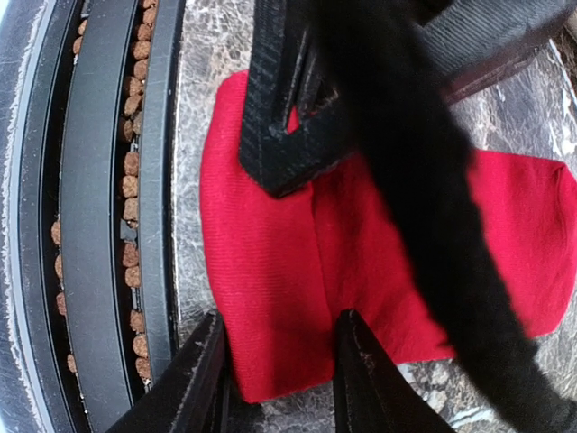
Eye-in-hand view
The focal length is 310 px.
nearer item, the spot at pixel x=308, y=50 vs the spot at pixel x=469, y=390:
The spot at pixel x=308, y=50
depth order the spot at pixel x=369, y=337 vs the spot at pixel x=336, y=212 - farther:
The spot at pixel x=336, y=212
front-most of the spot at pixel x=360, y=328, the spot at pixel x=223, y=47:
The spot at pixel x=360, y=328
